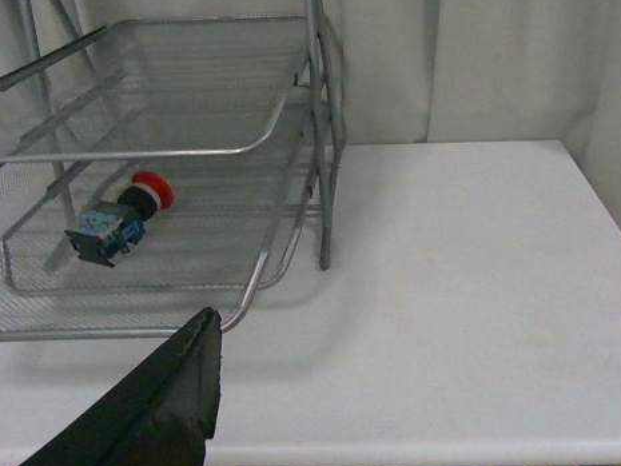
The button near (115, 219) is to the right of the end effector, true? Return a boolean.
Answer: false
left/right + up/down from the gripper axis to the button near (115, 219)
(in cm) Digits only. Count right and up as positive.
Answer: (-21.3, -15.9)
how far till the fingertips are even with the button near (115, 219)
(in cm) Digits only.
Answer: 27.3
